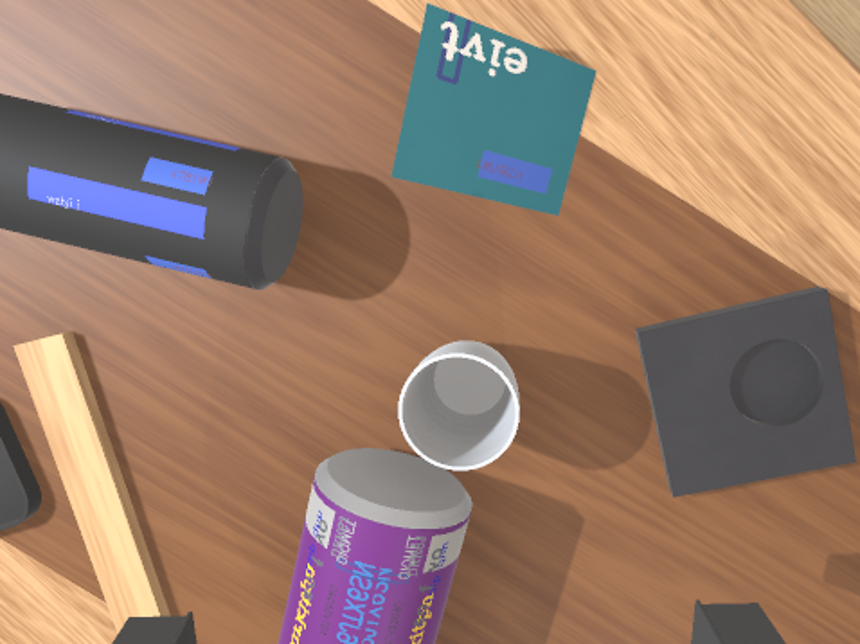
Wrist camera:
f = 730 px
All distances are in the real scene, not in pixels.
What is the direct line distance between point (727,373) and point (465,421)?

11.1 cm.

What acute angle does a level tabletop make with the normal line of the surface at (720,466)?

90°.

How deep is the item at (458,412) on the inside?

5.1 cm.

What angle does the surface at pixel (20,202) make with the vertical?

66°.

